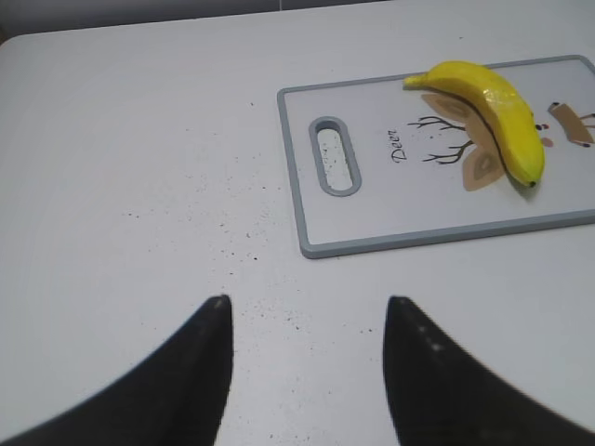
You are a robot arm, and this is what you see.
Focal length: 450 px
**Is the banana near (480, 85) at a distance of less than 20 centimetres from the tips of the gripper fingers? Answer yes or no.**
No

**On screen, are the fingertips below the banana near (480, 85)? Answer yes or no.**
Yes

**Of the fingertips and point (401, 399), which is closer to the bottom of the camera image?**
Point (401, 399)

